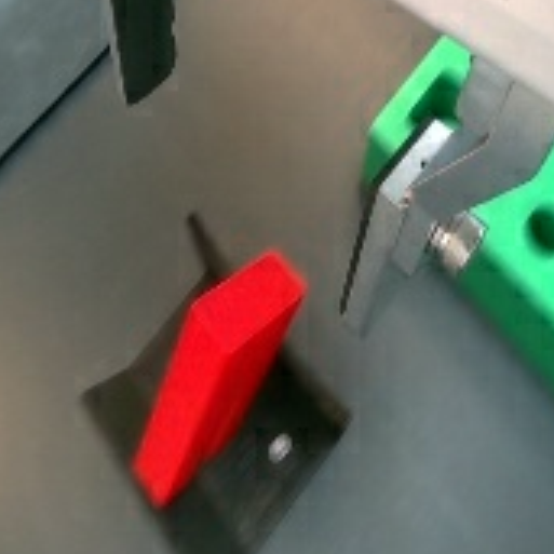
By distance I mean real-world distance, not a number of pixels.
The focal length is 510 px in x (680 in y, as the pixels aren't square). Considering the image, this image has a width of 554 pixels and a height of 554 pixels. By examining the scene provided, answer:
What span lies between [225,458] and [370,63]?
0.792 feet

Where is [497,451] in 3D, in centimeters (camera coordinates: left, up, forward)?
(-13.1, -7.9, 31.8)

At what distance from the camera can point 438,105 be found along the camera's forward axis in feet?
1.150

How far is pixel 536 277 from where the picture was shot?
0.959ft

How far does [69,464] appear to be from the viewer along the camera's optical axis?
12.65 inches

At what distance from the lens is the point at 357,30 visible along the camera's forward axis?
1.299 feet

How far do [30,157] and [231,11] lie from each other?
183mm

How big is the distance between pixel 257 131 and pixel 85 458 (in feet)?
0.696

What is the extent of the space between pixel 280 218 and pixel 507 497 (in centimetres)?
19.0

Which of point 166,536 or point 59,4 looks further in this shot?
point 59,4

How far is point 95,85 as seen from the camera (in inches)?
15.48

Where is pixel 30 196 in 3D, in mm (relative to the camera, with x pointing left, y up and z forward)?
(190, 47, 371)

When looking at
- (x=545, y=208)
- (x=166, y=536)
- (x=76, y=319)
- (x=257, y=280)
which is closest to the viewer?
(x=257, y=280)

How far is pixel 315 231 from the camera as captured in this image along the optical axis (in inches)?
14.04

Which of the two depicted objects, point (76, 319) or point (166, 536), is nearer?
point (166, 536)

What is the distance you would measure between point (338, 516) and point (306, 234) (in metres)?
0.139

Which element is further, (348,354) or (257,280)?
(348,354)

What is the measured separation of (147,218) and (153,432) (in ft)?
0.480

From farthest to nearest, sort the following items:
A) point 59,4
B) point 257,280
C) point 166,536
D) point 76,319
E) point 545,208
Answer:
point 59,4 > point 76,319 > point 545,208 > point 166,536 > point 257,280

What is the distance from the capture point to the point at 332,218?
0.359m

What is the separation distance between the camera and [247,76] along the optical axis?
390 mm

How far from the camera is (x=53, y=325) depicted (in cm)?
34.5

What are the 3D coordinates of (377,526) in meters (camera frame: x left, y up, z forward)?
(-0.059, -0.111, 0.309)
